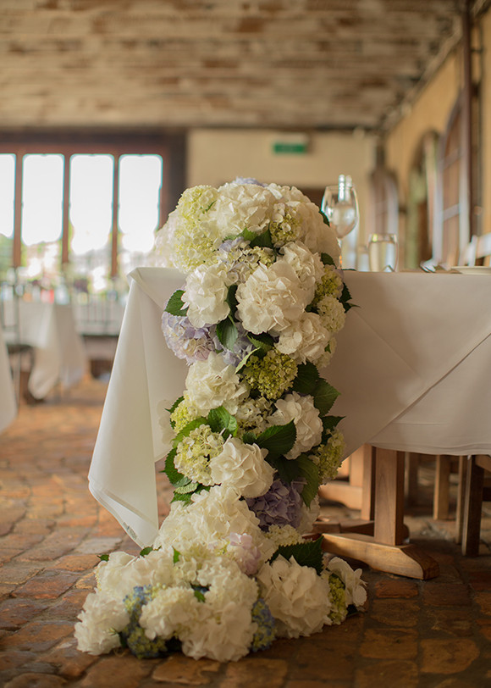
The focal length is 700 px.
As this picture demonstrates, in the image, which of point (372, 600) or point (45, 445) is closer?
point (372, 600)

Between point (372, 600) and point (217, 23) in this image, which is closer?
point (372, 600)

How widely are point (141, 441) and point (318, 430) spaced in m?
0.41

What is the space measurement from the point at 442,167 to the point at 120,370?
19.2 feet

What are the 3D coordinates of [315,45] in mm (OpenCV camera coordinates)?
(638, -2727, 6406)

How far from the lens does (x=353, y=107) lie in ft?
27.6

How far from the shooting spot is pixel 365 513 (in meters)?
2.21

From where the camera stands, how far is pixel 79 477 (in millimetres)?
2986

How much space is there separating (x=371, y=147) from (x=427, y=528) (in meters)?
8.04

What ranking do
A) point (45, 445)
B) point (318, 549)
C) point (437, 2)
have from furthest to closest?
point (437, 2), point (45, 445), point (318, 549)

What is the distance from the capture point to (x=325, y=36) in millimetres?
6160

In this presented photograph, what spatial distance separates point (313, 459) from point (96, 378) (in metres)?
6.49

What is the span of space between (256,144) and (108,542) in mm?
8113

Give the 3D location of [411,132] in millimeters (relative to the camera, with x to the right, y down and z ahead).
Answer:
(1876, -2395, 7949)

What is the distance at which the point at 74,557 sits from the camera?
1930 mm

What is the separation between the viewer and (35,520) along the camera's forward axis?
7.61 ft

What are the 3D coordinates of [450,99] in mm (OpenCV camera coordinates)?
(1884, -2241, 6434)

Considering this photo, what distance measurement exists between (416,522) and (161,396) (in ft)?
3.65

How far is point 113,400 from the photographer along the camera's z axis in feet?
5.18

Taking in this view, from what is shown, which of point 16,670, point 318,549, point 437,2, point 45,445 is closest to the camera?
point 16,670

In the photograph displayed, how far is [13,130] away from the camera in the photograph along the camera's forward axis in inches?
377

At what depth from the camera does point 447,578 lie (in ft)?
5.86
